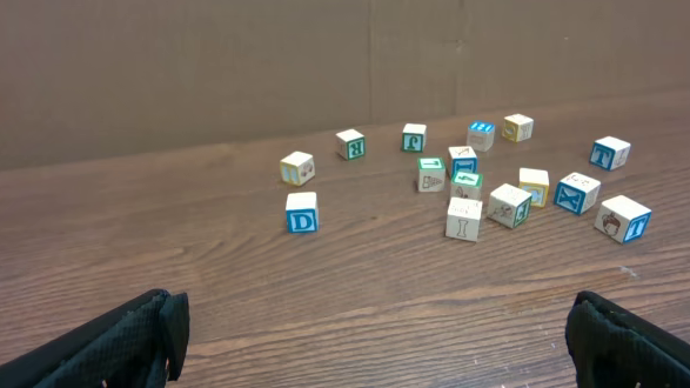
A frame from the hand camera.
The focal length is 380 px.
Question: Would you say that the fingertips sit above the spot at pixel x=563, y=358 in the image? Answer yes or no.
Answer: yes

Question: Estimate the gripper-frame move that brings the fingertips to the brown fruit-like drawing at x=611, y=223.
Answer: right 238 mm, down 128 mm, forward 237 mm

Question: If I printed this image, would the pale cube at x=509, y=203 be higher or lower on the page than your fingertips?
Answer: higher

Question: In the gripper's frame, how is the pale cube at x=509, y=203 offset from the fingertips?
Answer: right 144 mm, down 116 mm, forward 255 mm

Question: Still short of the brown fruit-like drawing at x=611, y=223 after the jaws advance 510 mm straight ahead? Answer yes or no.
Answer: no

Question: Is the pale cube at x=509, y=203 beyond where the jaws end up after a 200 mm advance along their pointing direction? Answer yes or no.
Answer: yes

